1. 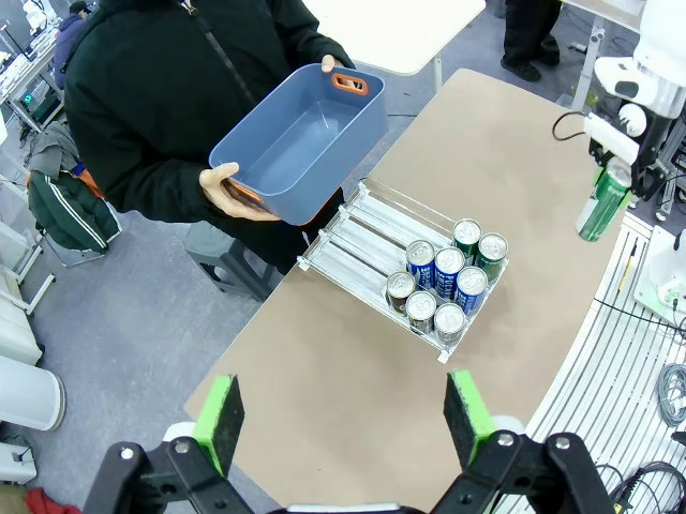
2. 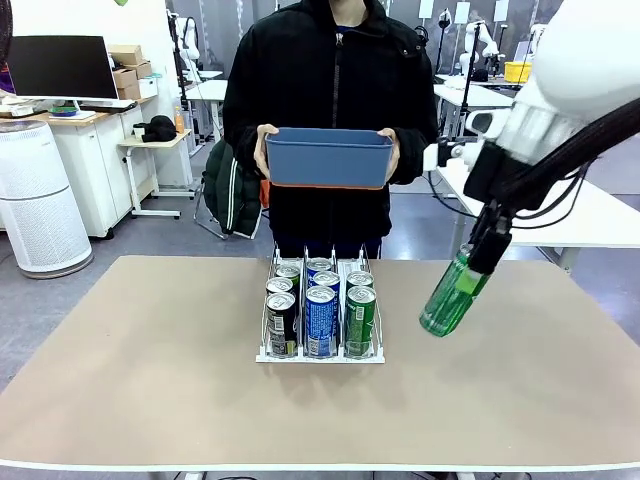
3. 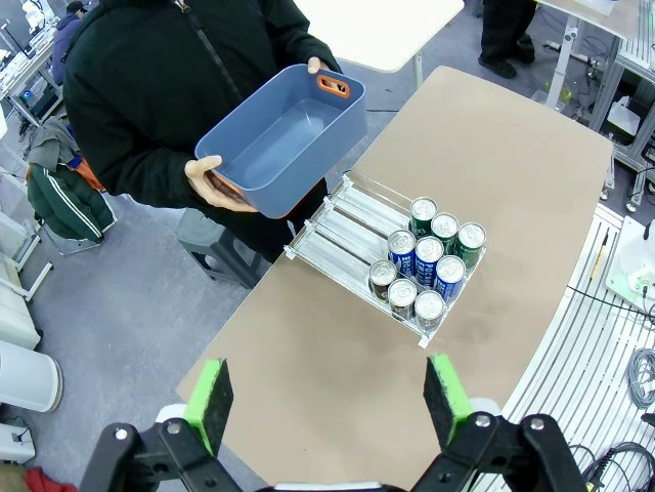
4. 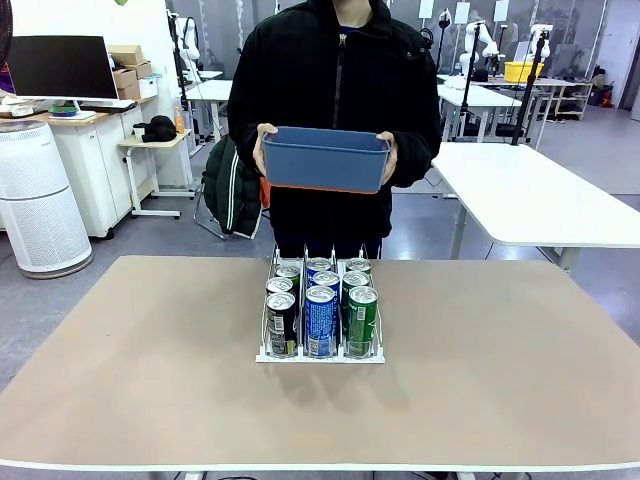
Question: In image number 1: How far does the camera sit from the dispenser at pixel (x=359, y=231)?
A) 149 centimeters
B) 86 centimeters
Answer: B

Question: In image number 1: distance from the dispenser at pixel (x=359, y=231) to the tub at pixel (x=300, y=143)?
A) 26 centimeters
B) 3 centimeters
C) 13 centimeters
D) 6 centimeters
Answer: A

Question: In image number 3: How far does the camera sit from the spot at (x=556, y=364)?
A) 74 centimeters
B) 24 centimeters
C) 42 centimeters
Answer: A

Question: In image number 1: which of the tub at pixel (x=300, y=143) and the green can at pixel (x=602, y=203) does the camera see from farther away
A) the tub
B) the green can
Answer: A

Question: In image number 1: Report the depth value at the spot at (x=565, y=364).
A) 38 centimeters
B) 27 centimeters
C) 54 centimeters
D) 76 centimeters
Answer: D

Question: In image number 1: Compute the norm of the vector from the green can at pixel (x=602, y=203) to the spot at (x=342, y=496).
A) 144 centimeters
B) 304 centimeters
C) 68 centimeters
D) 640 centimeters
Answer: C

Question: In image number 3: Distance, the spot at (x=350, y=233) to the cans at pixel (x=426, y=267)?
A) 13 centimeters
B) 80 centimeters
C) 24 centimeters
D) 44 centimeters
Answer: C

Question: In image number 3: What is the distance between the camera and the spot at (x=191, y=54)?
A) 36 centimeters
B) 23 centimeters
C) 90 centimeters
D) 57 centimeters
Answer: D

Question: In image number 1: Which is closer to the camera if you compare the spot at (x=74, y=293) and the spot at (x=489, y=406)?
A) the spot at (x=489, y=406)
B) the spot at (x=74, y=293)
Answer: A

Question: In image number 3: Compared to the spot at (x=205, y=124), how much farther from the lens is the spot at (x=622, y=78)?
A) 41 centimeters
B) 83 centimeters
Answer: B

